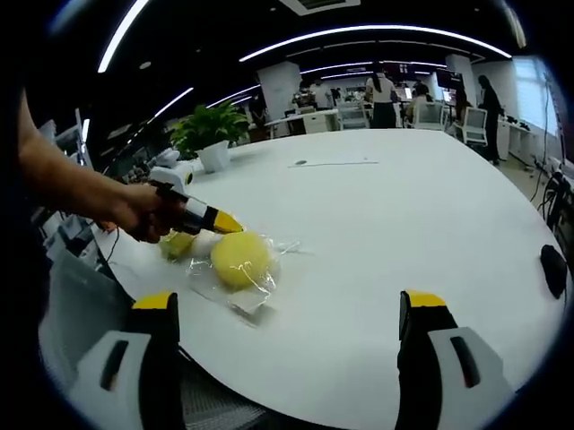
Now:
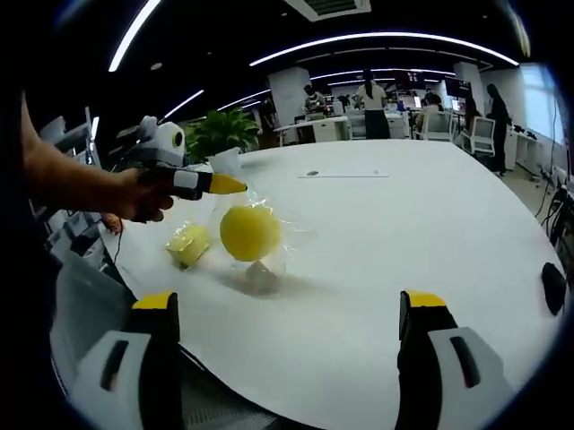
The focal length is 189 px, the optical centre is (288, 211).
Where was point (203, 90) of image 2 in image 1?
[192, 88]
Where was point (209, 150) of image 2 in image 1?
[197, 145]
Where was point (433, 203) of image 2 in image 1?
[428, 188]
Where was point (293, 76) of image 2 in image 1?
[283, 71]
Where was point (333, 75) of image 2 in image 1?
[323, 69]
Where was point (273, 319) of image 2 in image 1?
[265, 311]
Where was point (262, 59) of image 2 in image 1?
[251, 55]
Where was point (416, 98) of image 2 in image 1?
[407, 90]
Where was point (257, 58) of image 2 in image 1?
[247, 54]
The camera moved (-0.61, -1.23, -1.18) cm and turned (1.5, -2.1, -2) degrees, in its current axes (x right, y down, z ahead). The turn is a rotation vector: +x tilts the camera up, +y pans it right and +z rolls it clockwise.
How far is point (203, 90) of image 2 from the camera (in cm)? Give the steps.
Match in image 1: (192, 88)
Lens distortion: too large to triangulate
Depth by eye ≈ 410.9 cm
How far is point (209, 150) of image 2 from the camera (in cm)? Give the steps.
Match in image 1: (197, 145)
Lens distortion: too large to triangulate
Depth by eye ≈ 76.6 cm
